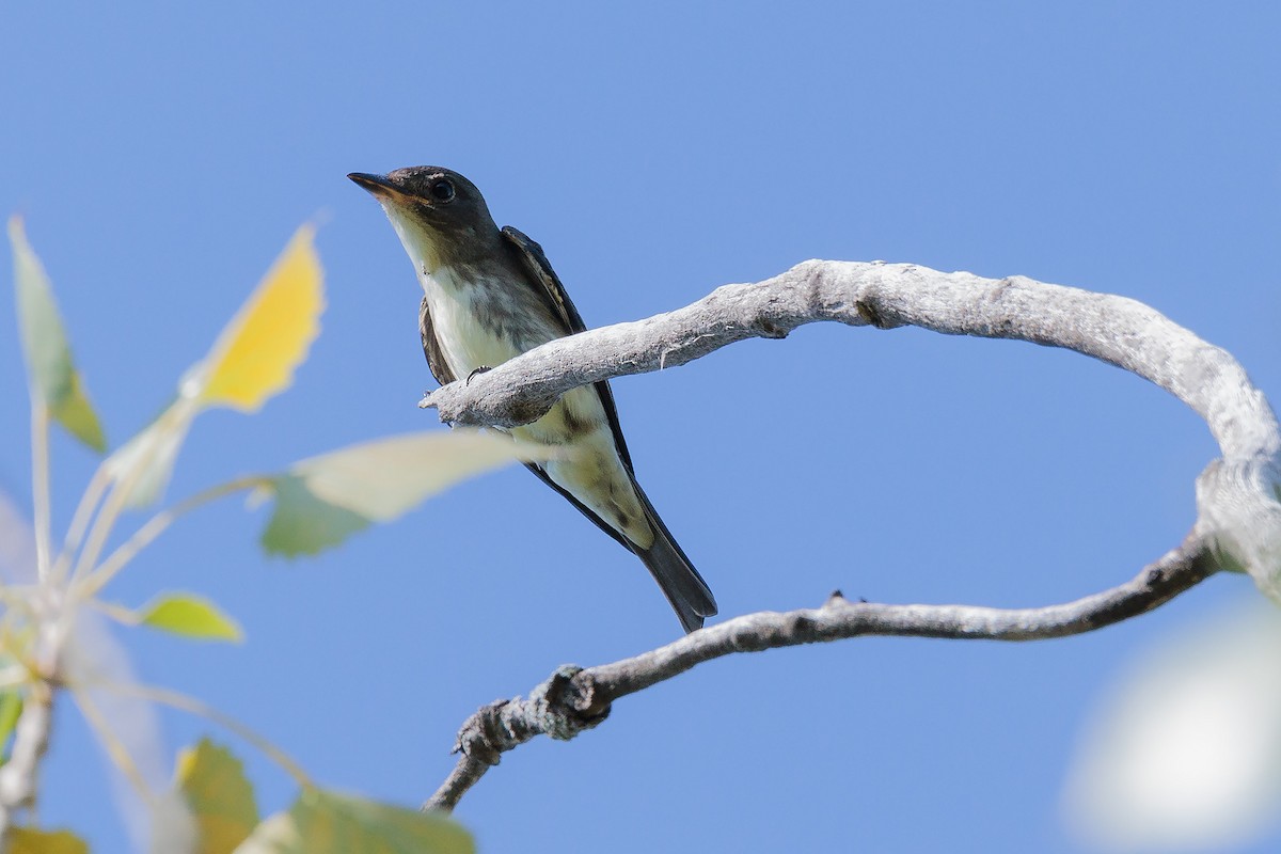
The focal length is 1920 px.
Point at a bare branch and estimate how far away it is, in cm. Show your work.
Pixel: (794, 627)
Edge pixels: (461, 729), (1211, 563)
Size in the image = √((1211 - 461)² + (729 - 563)²) = 768 px
Physical size ≈ 24.5 cm
Distance from the camera = focal length · physical size / size in the image = 1920 · 24.5 / 768 = 61.2 cm
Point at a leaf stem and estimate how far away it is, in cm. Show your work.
Pixel: (156, 531)
Edge pixels: (76, 588), (262, 475)
Size in the image = √((262 - 76)² + (588 - 475)²) = 218 px
Physical size ≈ 5.5 cm
Distance from the camera = focal length · physical size / size in the image = 1920 · 5.5 / 218 = 48.4 cm
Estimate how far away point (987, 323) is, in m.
0.706
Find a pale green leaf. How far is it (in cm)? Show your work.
Pixel: (379, 483)
Edge pixels: (269, 521), (558, 449)
Size in the image = √((558 - 269)² + (521 - 449)²) = 298 px
Physical size ≈ 7.4 cm
Distance from the camera = focal length · physical size / size in the image = 1920 · 7.4 / 298 = 47.7 cm
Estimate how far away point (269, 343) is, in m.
0.485
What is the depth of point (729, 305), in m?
0.836
